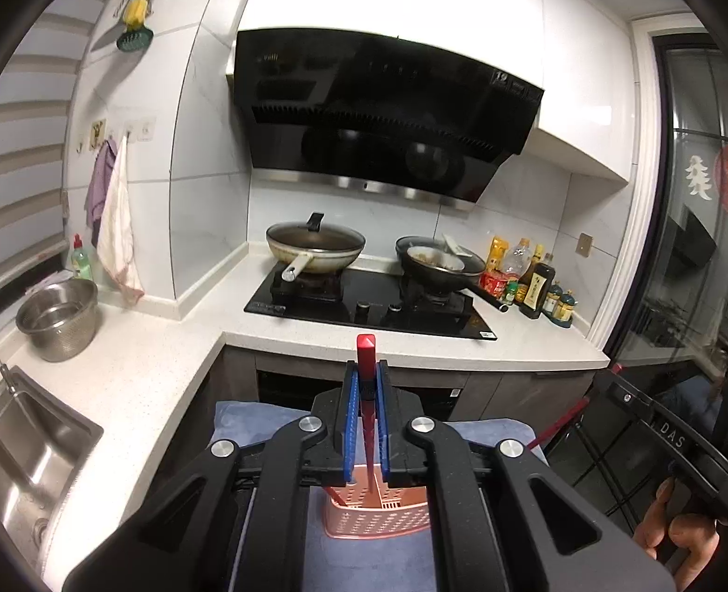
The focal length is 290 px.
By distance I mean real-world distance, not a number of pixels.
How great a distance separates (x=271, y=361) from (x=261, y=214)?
682 millimetres

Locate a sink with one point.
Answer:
[35, 439]

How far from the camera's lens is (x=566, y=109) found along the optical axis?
23.40 inches

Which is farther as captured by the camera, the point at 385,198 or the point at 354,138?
the point at 385,198

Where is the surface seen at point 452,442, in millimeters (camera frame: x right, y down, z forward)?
(25, 41, 70)

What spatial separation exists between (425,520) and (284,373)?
522 mm

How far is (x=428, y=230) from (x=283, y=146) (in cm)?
67.3

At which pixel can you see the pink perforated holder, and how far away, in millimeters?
(379, 518), 279 millimeters

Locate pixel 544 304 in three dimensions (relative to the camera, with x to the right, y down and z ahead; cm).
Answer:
(81.4, 4.2, 111.2)

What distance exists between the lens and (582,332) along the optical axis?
0.958 metres

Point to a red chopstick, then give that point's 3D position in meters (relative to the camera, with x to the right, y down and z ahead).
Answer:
(366, 387), at (0.001, 0.039, 0.118)

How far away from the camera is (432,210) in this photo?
1.136m

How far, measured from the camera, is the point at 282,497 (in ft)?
0.169

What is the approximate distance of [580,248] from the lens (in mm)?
1020

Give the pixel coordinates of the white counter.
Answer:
(147, 359)

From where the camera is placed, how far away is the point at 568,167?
0.967 meters

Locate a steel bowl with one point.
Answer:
(58, 317)

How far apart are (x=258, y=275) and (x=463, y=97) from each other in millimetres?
888

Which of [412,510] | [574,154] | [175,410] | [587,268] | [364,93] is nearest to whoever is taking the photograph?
[412,510]

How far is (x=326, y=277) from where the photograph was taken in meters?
0.953

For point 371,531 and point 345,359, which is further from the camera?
point 345,359

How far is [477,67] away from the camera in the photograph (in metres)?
0.545
